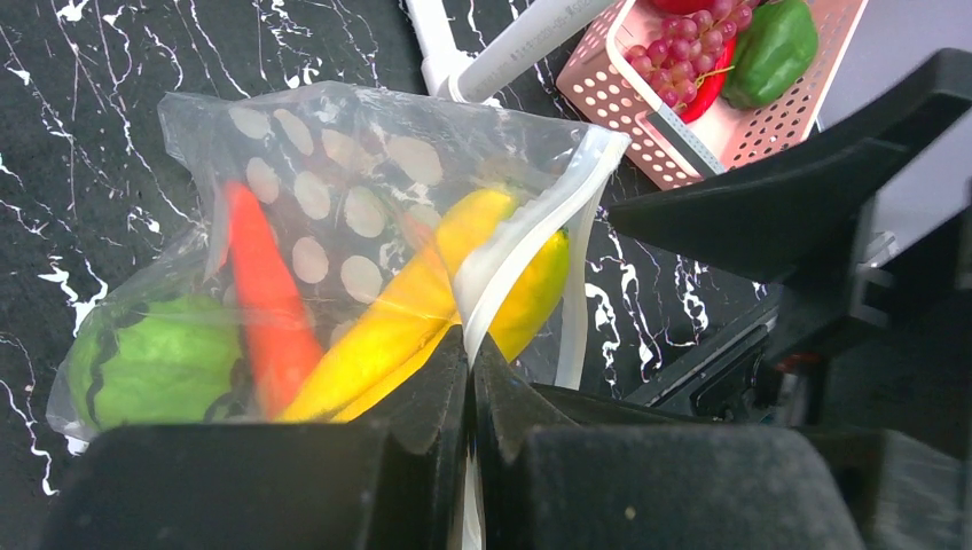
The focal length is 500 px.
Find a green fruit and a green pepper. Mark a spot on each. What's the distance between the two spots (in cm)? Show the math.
Green fruit: at (153, 358), depth ≈ 29.1 cm
Green pepper: at (777, 42), depth ≈ 45.2 cm
Gap in the image plane ≈ 54.0 cm
Depth gap = 45.2 - 29.1 = 16.1 cm
Distance = √(gap in the image plane² + depth gap²) = √(54.0² + 16.1²) = 56.3 cm
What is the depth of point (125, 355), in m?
0.288
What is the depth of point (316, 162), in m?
0.268
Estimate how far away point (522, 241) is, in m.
0.122
